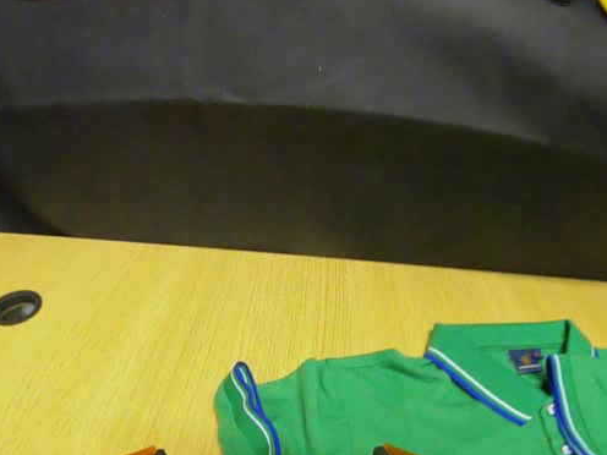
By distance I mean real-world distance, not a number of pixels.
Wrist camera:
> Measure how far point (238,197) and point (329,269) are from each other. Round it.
approx. 0.11 meters
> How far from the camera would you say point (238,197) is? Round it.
approx. 0.33 meters
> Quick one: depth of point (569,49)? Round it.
approx. 0.22 meters
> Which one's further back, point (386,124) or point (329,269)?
point (329,269)
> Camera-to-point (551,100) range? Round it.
approx. 0.25 meters
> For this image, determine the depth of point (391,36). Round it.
approx. 0.25 meters
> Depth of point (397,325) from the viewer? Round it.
approx. 0.28 meters
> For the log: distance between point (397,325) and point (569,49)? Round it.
approx. 0.29 meters
